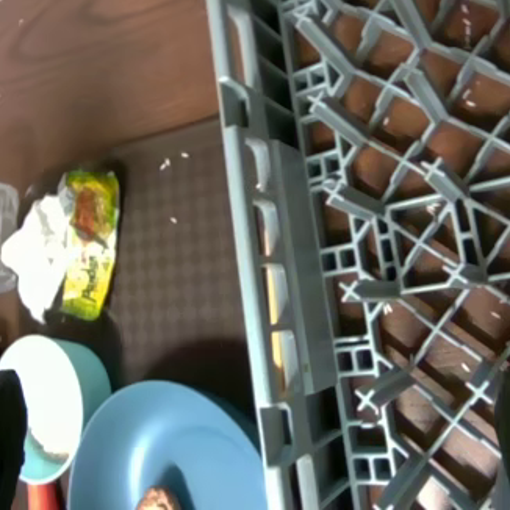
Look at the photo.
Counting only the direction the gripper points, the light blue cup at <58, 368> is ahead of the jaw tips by 0.269 meters.
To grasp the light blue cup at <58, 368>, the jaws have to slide left.
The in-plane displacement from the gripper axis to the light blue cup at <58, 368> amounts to 0.177 meters left and 0.219 meters down.
